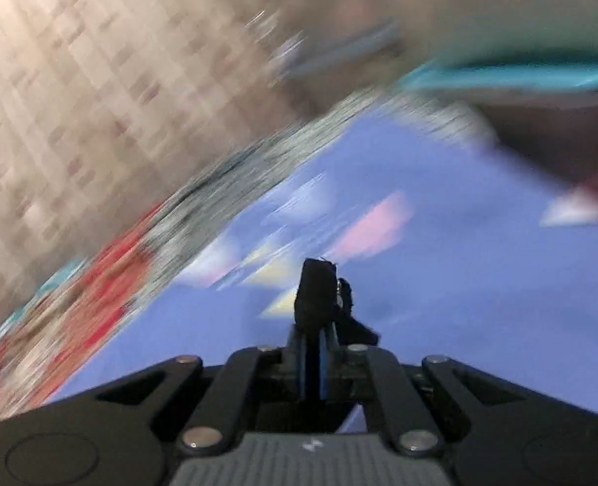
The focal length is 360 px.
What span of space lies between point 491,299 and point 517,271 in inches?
1.47

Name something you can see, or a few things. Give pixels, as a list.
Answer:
- pants (316,293)

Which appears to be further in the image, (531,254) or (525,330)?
(531,254)

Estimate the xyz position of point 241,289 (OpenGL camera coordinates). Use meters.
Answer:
(-0.069, -0.056, -0.434)

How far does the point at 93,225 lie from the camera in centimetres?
104.7

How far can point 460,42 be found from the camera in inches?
14.29

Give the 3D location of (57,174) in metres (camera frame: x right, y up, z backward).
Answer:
(-0.749, 0.211, -0.949)

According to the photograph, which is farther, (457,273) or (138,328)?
(138,328)

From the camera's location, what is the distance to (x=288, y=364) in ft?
0.317

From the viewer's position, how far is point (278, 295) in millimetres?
414

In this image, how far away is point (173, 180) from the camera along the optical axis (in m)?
1.103

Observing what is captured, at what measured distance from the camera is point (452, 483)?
43 millimetres

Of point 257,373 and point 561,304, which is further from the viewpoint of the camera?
point 561,304

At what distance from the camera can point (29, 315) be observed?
2.743ft

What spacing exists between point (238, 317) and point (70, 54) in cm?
99.7

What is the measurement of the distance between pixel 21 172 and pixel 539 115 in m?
1.271

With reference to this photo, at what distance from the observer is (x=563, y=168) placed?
1.069ft

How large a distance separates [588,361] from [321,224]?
1.063ft
